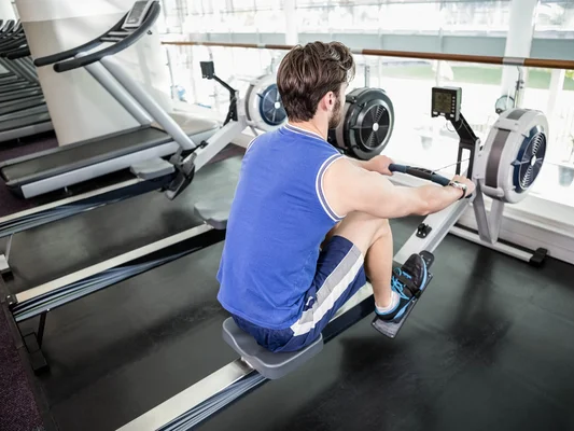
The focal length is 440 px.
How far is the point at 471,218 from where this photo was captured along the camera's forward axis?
9.28 ft

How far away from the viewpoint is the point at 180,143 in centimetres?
404

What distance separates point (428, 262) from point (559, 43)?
751 centimetres

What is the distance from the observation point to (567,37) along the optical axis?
7612 mm

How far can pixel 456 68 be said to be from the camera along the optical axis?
22006 millimetres

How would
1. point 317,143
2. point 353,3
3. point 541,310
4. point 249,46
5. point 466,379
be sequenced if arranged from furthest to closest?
point 353,3
point 249,46
point 541,310
point 466,379
point 317,143

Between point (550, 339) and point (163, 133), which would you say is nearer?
point (550, 339)

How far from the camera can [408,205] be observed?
4.60 feet

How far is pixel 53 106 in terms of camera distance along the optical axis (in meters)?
4.61

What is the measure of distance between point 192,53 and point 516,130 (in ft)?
13.6

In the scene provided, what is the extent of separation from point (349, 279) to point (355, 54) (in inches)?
88.5

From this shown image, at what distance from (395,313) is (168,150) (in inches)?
121

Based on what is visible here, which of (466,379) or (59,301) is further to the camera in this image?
(59,301)

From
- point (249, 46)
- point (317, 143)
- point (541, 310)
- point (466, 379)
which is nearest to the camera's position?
point (317, 143)

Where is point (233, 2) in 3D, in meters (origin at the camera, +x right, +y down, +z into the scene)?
(-1.67, -6.60, 13.67)

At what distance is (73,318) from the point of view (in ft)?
7.77

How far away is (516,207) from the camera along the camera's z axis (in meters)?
2.66

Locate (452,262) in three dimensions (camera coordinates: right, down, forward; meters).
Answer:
(0.96, 0.27, 2.55)

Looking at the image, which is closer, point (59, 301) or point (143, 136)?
point (59, 301)

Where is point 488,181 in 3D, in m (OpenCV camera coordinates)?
(0.99, -0.17, 2.16)

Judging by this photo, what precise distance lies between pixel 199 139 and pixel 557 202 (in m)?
3.24

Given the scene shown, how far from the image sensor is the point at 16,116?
5.88 meters

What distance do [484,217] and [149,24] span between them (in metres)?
2.98
